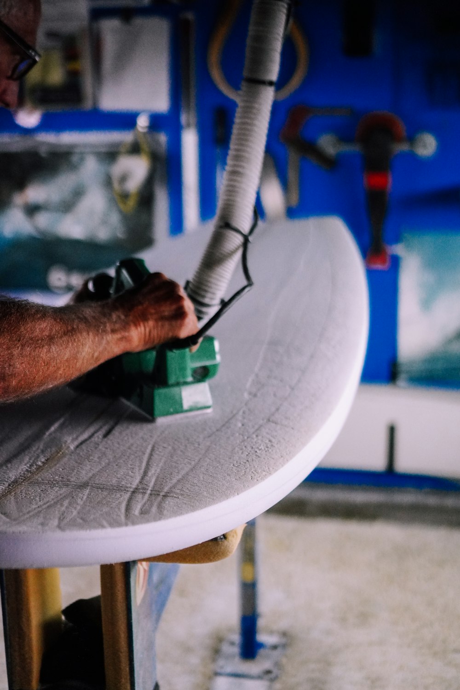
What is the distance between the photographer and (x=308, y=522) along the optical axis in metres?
2.67

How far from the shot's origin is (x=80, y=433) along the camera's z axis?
0.99 m

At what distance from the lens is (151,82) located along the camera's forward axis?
2.61 metres

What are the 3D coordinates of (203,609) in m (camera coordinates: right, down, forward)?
(-0.09, 0.91, 2.16)

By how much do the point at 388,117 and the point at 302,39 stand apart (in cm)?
44

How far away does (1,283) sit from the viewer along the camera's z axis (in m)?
2.94

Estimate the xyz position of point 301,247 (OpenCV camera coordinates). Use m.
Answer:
(0.20, -0.27, 1.77)

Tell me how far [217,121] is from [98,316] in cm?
185

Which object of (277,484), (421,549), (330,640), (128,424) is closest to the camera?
(277,484)

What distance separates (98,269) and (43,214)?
1.14 ft

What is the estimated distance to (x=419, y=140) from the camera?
2.46 meters

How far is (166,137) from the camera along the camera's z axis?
8.75ft

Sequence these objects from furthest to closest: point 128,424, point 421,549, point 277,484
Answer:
point 421,549, point 128,424, point 277,484

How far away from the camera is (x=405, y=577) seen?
89.9 inches

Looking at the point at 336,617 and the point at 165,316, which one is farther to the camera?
the point at 336,617

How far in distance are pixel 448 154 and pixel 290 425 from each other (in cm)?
190

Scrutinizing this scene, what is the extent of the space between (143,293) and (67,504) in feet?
1.21

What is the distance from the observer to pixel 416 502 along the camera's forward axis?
2717 mm

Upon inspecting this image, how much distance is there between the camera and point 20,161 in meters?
2.78

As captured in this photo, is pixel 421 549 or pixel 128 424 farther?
pixel 421 549

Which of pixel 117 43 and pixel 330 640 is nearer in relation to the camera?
pixel 330 640

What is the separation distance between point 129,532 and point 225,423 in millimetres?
312

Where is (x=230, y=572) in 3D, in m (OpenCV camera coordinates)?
(0.00, 0.85, 2.36)
